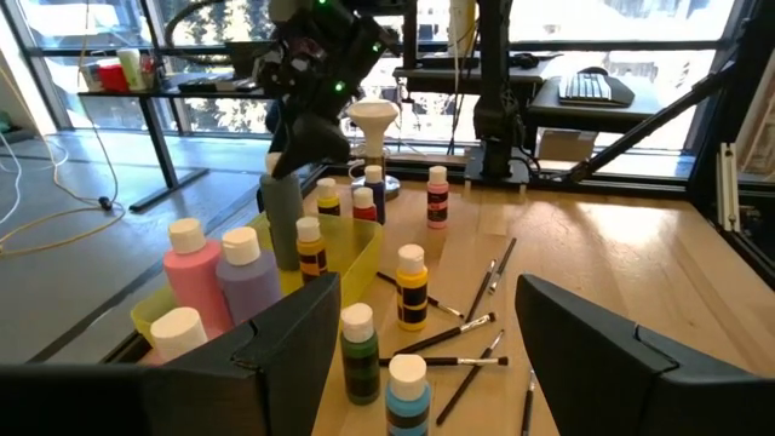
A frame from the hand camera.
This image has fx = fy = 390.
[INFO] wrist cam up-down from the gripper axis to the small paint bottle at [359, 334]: 0.145 metres down
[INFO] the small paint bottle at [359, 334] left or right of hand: Left
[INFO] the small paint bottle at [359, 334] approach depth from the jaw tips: 0.179 metres
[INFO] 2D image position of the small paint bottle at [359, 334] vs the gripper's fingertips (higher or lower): Lower
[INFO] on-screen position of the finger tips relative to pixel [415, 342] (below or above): Above
